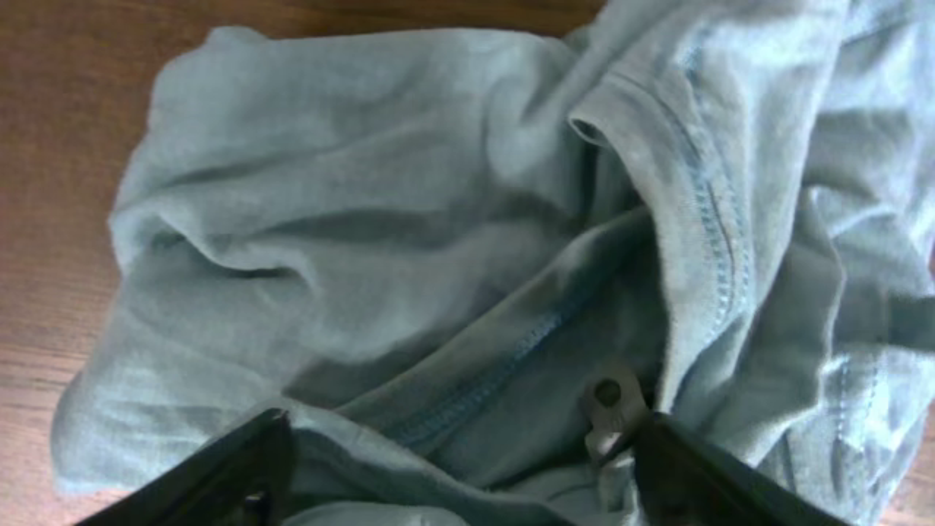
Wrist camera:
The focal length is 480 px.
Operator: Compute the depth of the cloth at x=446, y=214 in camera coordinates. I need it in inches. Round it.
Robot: 5 in.
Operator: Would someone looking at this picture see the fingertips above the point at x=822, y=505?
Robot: Yes.
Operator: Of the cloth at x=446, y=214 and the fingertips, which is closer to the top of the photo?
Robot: The cloth at x=446, y=214.
